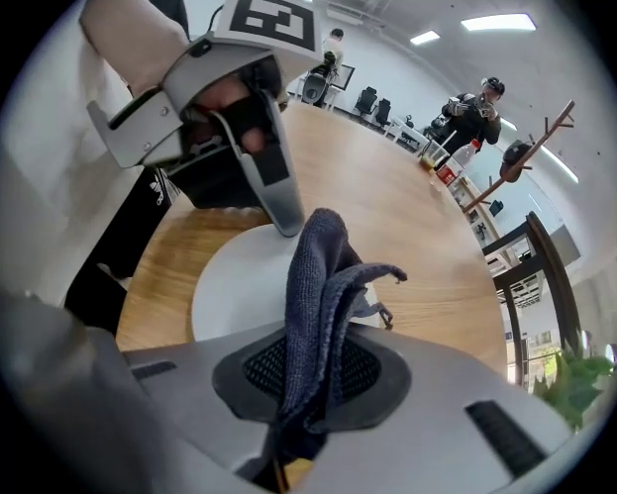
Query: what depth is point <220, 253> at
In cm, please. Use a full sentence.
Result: Seen from the camera, point <220, 253> lies at a depth of 11.2cm.
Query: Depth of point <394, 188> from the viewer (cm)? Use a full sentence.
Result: The distance from the camera to point <394, 188> is 28.0cm.
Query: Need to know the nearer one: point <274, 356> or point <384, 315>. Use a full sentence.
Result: Looking at point <274, 356> and point <384, 315>, what sits nearer the lens is point <274, 356>.
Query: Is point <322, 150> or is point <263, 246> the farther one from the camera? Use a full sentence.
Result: Comparing how far point <322, 150> and point <263, 246> are from the camera, the farther is point <322, 150>.
